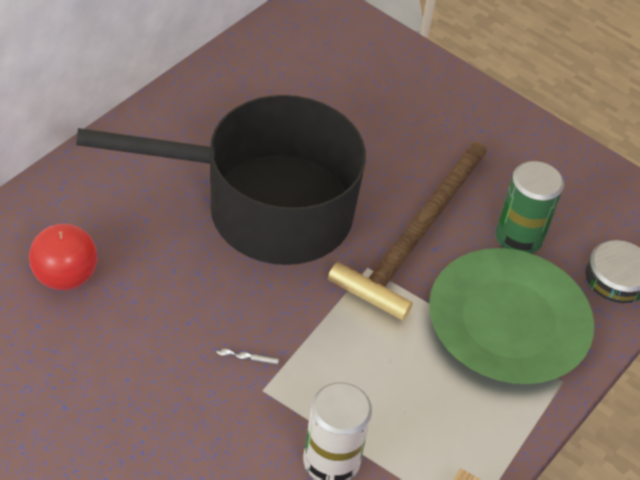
the pot at 274,171 camera distance = 1.7m
the can at 615,271 camera distance = 1.6m
the hammer at 407,242 camera distance = 1.6m
the surface at 591,285 camera distance = 1.6m
